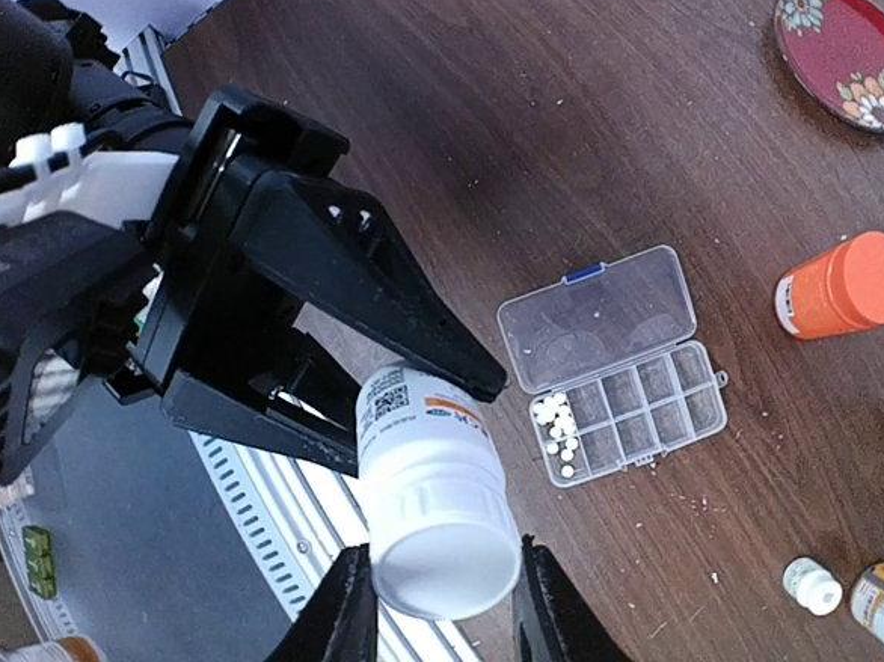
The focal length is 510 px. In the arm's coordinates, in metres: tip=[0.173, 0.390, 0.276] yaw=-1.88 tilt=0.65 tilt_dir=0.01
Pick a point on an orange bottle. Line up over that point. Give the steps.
Orange bottle: at (854, 288)
Going straight down, the gripper lands at: (445, 569)
Gap right in the picture ≈ 0.191 m
Gap up in the picture ≈ 0.077 m
Picture right, in the arm's axes = (cos(yaw), sin(yaw)) = (cos(-1.88), sin(-1.88)) = (-0.304, -0.953)
Picture up, in the arm's axes = (-sin(yaw), cos(yaw)) = (0.953, -0.304)
Move = gap right × picture right + gap up × picture up = 0.191 × (-0.304, -0.953) + 0.077 × (0.953, -0.304) = (0.015, -0.205) m
Goal = tip + move = (0.173, 0.390) + (0.015, -0.205) = (0.188, 0.185) m
Distance to move = √(0.015² + (-0.205)²) = 0.206 m
Lined up before moving (within 0.02 m)? 0.206 ≥ 0.02, so no
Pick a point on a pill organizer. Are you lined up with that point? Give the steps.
Pill organizer: at (616, 376)
Going straight down, the gripper lands at: (445, 569)
Gap right in the picture ≈ 0.059 m
Gap up in the picture ≈ 0.046 m
Picture right, in the arm's axes = (cos(yaw), sin(yaw)) = (cos(-1.88), sin(-1.88)) = (-0.304, -0.953)
Picture up, in the arm's axes = (-sin(yaw), cos(yaw)) = (0.953, -0.304)
Move = gap right × picture right + gap up × picture up = 0.059 × (-0.304, -0.953) + 0.046 × (0.953, -0.304) = (0.026, -0.070) m
Goal = tip + move = (0.173, 0.390) + (0.026, -0.070) = (0.199, 0.320) m
Distance to move = √(0.026² + (-0.070)²) = 0.075 m
Lined up (within 0.02 m)? 0.075 ≥ 0.02, so no
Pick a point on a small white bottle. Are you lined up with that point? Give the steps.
Small white bottle: at (810, 582)
Going straight down, the gripper lands at: (445, 569)
Gap right in the picture ≈ 0.197 m
Gap up in the picture ≈ -0.111 m
Picture right, in the arm's axes = (cos(yaw), sin(yaw)) = (cos(-1.88), sin(-1.88)) = (-0.304, -0.953)
Picture up, in the arm's axes = (-sin(yaw), cos(yaw)) = (0.953, -0.304)
Move = gap right × picture right + gap up × picture up = 0.197 × (-0.304, -0.953) + (-0.111) × (0.953, -0.304) = (-0.166, -0.154) m
Goal = tip + move = (0.173, 0.390) + (-0.166, -0.154) = (0.007, 0.236) m
Distance to move = √((-0.166)² + (-0.154)²) = 0.226 m
Lined up (within 0.02 m)? 0.226 ≥ 0.02, so no
